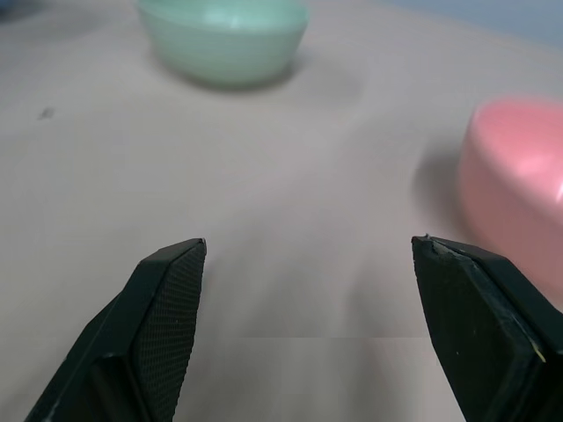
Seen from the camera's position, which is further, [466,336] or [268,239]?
[268,239]

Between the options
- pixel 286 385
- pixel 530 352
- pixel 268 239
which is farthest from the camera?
pixel 268 239

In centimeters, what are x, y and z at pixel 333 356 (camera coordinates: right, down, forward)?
(2.2, 5.5, 13.1)

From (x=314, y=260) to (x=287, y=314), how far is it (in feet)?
0.105

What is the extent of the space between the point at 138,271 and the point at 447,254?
7.1 centimetres

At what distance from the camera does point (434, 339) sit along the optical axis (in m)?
0.086

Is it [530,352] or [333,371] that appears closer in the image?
[530,352]

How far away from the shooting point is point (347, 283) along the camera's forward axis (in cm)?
15.6

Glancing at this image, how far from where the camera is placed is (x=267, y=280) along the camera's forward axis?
0.493 ft

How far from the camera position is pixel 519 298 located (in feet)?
0.207

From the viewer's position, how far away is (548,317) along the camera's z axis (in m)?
0.060

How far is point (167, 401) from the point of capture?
0.070 m

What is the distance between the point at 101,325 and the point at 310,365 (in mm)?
86

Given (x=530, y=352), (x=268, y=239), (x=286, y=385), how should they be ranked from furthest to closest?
(x=268, y=239) → (x=286, y=385) → (x=530, y=352)

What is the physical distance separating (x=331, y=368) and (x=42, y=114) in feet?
0.743

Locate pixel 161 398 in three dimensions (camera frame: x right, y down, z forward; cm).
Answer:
(-2.2, 3.7, 6.7)

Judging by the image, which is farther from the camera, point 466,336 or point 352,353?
point 352,353

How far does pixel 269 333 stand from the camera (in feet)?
0.434

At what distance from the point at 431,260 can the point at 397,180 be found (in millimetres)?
141

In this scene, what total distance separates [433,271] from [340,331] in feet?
0.202

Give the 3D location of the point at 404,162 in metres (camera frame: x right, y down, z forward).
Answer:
(0.088, -0.034, 0.238)

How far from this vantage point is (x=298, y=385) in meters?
0.121

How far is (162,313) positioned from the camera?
6.9cm
